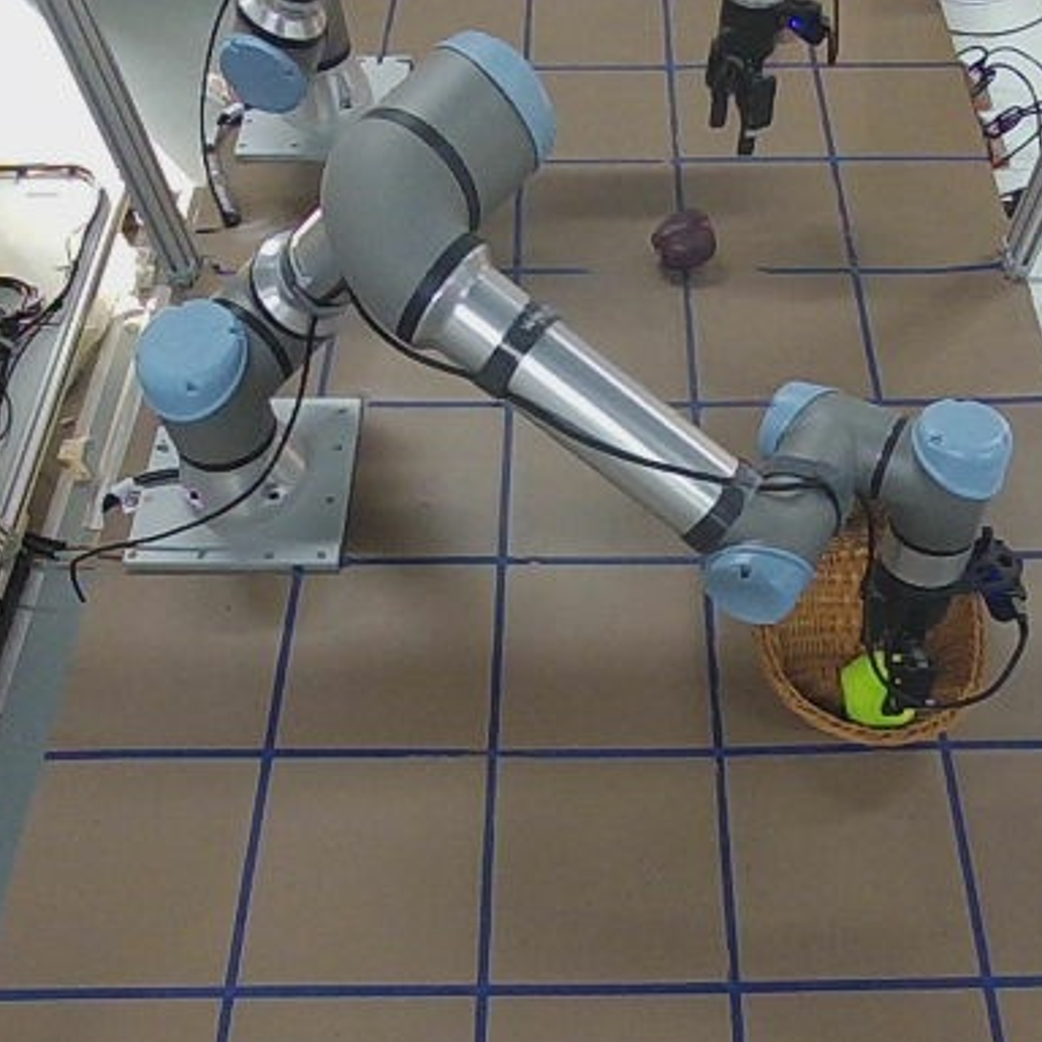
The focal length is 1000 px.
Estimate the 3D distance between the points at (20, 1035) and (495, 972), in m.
0.44
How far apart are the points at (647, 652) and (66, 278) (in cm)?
195.0
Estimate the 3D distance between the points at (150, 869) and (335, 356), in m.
0.69
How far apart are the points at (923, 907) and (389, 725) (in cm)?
57.8
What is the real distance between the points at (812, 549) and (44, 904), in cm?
81.5
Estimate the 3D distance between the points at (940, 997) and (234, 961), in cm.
67.0
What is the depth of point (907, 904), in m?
0.98
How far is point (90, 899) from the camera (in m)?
0.99
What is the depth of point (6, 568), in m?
1.99
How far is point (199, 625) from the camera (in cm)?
114.4
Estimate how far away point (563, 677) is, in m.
1.11
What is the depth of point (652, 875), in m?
1.00
